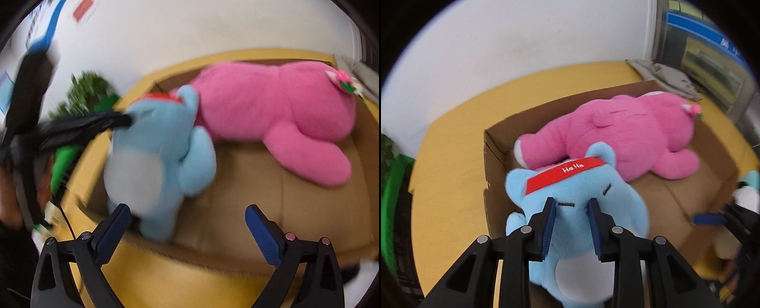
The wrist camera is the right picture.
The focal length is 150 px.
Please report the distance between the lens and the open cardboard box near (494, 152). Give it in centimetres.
About 21.1 cm.
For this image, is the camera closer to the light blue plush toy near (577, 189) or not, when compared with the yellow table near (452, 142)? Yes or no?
Yes.
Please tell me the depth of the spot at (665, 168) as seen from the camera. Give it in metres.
About 0.200 m.
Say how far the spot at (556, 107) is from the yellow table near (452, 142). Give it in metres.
About 0.318 m.
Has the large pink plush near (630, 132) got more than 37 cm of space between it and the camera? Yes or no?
No.
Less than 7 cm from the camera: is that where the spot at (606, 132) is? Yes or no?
No.
